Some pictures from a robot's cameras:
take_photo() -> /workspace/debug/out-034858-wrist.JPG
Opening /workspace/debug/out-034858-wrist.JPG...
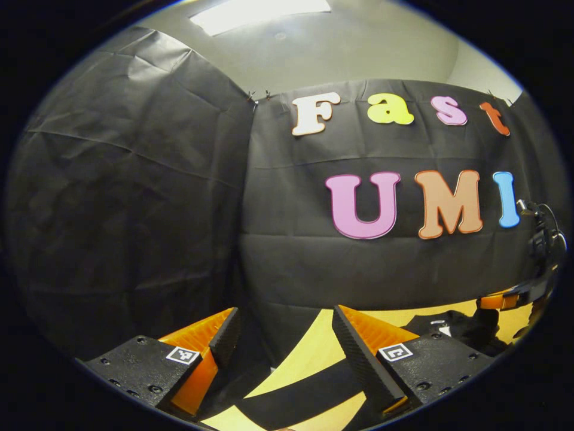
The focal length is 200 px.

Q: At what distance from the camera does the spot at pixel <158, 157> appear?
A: Depth: 44.4 cm.
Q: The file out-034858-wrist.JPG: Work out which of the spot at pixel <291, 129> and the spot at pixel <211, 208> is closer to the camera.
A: the spot at pixel <211, 208>
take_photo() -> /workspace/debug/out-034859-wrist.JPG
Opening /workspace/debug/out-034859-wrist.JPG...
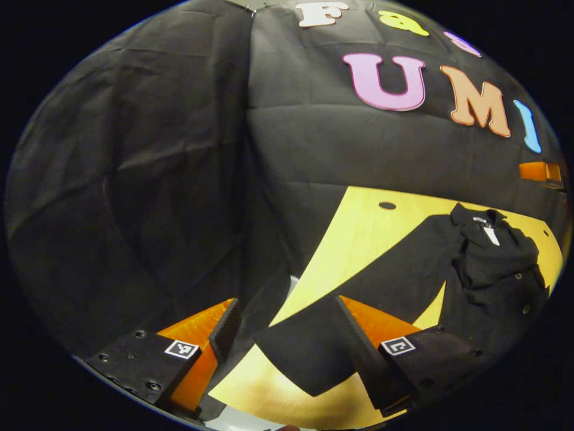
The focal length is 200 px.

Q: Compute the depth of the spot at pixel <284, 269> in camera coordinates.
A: That's 99.9 cm.
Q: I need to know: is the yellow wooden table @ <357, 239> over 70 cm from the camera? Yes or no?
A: No
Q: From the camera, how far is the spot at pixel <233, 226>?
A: Maybe 62.1 cm.
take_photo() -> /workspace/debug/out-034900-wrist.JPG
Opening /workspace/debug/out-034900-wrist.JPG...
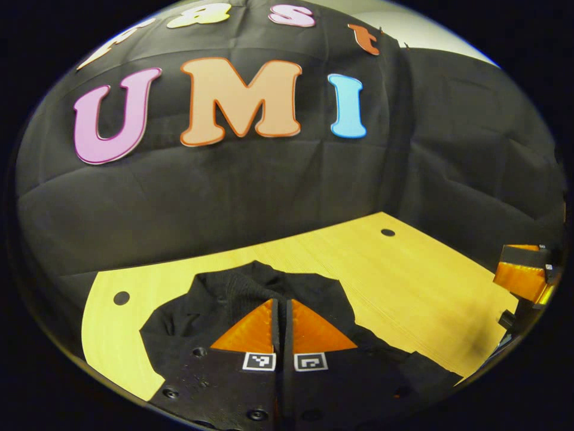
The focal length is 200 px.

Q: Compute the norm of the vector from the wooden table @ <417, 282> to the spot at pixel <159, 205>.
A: Roughly 67.3 cm in a straight line.
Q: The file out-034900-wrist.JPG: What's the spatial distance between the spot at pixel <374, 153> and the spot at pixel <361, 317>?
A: My estimate is 60.1 cm.
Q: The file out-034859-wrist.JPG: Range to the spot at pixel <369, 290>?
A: It's roughly 24.1 cm from the lens.
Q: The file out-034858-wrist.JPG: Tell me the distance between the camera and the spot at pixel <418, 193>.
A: Estimated at 61.2 cm.
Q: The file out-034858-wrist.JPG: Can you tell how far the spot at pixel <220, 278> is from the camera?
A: It's about 69.4 cm away.
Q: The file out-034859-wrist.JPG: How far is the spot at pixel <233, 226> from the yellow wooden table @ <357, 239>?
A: About 41.2 cm.
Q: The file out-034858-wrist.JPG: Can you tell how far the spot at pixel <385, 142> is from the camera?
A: Estimated at 69.9 cm.
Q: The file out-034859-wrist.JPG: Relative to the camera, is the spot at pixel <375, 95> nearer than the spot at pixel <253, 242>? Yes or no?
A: Yes
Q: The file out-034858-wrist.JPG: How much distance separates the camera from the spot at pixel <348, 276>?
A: The depth is 69.5 cm.
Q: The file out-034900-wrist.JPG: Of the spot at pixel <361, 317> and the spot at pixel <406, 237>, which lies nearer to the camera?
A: Closer: the spot at pixel <361, 317>
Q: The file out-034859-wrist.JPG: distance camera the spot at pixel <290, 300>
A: Looks like 24.4 cm.
